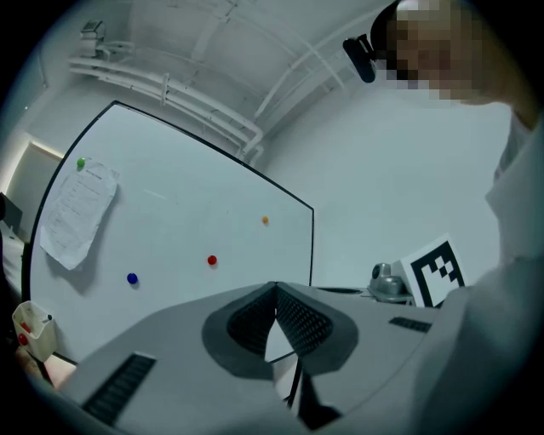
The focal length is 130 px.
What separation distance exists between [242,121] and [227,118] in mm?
297

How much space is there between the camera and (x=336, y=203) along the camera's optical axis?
0.82 m

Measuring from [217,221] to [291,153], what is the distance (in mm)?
1409

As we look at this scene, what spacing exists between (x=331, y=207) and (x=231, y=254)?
28.47 inches

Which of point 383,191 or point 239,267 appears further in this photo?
point 383,191

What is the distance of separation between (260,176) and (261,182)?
0.103ft

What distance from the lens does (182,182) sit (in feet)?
1.21

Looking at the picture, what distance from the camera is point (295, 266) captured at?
0.64 meters

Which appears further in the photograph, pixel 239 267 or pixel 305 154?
pixel 305 154

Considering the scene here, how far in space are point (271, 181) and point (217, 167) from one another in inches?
10.96

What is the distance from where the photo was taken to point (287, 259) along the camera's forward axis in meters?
0.61

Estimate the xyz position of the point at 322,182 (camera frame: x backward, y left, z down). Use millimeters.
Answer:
(-982, -405, -284)

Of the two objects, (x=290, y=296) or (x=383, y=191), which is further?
(x=383, y=191)

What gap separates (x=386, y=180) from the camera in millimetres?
589

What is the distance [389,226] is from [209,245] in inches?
32.23

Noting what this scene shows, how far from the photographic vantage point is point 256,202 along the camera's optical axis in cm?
55.8

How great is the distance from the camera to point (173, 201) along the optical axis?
1.117 feet

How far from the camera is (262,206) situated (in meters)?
0.58

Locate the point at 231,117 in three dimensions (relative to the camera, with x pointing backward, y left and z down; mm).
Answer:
(-1286, 480, -1198)

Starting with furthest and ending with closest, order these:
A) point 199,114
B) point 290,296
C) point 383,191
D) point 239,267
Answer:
point 199,114 > point 383,191 > point 239,267 > point 290,296

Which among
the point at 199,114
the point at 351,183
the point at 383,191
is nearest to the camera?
the point at 383,191

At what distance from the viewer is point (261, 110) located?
1340 millimetres

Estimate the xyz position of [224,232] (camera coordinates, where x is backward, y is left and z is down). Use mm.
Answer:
(-435, 168, 54)
